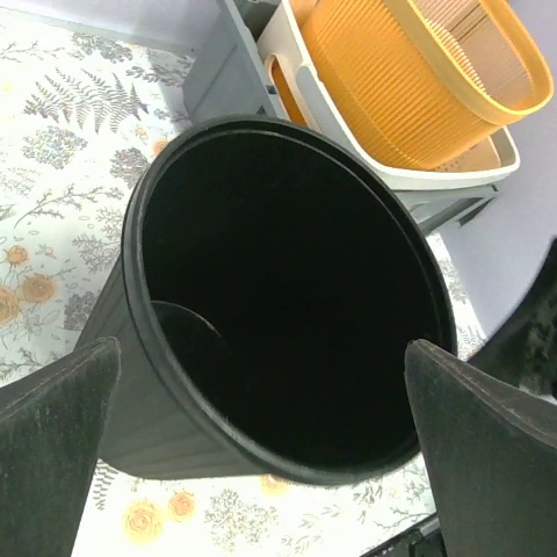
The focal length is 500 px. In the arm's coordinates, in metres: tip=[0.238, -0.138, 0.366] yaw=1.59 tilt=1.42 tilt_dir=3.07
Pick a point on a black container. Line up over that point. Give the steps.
Black container: at (276, 260)
Going straight down, the gripper lands at: (47, 485)
Offset right in the picture ≈ 0.133 m
Offset up in the picture ≈ 0.185 m
Picture right, in the arm's axes = (cos(yaw), sin(yaw)) = (cos(1.59), sin(1.59)) = (-0.019, 1.000)
Picture up, in the arm's axes = (-sin(yaw), cos(yaw)) = (-1.000, -0.019)
Move = offset right · picture right + offset up · picture up = 0.133 · (-0.019, 1.000) + 0.185 · (-1.000, -0.019) = (-0.188, 0.129) m
Target = tip + move = (0.238, -0.138) + (-0.188, 0.129) = (0.050, -0.009) m
Length of the move = √((-0.188)² + 0.129²) = 0.228 m
Lined up already (within 0.02 m)? 0.228 ≥ 0.02, so no
